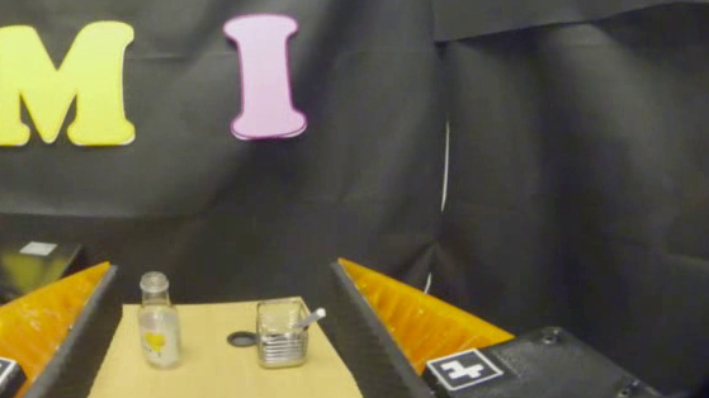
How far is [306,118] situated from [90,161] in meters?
0.487

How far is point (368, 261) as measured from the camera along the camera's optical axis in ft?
3.332

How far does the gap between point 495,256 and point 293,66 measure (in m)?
0.653

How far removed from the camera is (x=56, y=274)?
0.472 meters

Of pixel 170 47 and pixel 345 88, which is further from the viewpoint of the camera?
pixel 345 88

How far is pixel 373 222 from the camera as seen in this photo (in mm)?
988

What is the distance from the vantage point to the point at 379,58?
2.956ft

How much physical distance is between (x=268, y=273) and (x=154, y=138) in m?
0.440

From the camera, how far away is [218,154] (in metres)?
0.823

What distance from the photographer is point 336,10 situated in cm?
83.0

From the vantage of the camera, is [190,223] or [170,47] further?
[190,223]

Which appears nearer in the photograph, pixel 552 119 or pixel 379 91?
pixel 552 119

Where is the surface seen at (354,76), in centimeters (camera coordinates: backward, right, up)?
(-89.7, 0.8, 31.2)

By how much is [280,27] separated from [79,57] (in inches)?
17.94

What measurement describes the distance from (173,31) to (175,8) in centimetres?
6.0

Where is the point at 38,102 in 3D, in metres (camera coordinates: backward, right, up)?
(-0.641, -0.655, 0.208)

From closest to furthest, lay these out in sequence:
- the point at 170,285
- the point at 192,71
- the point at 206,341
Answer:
the point at 206,341 → the point at 192,71 → the point at 170,285

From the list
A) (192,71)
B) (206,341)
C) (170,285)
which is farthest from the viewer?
(170,285)

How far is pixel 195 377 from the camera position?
56.4 cm

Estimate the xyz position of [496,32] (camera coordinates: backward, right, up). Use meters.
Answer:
(-0.775, 0.330, 0.368)

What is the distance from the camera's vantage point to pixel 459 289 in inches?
37.83

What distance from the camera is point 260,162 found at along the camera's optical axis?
863 mm

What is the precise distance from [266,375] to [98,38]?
82.0 cm
